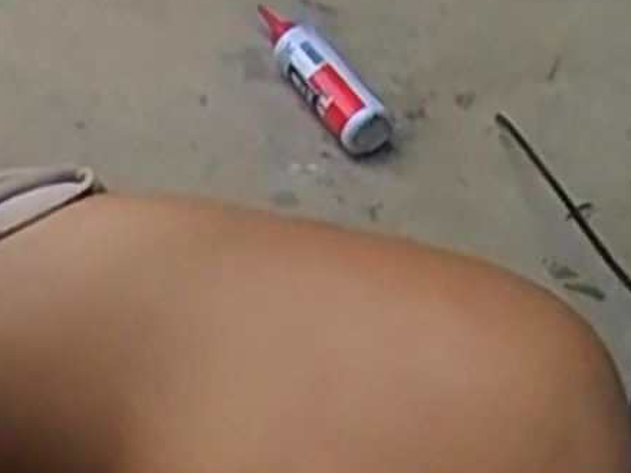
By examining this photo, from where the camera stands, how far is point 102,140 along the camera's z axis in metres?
0.803

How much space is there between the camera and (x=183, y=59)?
86.1 centimetres

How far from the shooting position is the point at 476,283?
35.2 centimetres

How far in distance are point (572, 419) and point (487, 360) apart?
3.1cm

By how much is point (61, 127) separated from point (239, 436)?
20.95 inches

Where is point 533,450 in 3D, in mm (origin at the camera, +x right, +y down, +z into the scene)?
(66, 64, 321)

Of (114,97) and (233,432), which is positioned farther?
(114,97)

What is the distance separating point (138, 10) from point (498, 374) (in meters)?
0.698

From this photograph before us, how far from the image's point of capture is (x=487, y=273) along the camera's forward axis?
357 millimetres

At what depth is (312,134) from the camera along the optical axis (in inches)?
31.60

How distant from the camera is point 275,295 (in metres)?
0.378

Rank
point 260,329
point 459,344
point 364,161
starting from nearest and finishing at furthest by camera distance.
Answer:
point 459,344 → point 260,329 → point 364,161

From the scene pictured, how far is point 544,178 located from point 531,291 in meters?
0.381

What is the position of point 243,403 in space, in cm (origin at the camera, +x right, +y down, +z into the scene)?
(-2.4, 5.6, 35.1)

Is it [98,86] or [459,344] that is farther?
[98,86]

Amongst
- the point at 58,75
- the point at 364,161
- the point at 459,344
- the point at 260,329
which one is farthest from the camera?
the point at 58,75

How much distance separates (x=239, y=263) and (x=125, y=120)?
446mm

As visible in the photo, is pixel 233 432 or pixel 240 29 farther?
pixel 240 29

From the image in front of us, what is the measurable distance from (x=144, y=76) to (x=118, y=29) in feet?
0.311

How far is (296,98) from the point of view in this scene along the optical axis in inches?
32.29

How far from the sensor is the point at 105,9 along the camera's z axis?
948 mm

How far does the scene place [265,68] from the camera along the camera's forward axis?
853 mm

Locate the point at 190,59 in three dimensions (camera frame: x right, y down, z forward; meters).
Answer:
(-0.103, -0.145, 0.861)
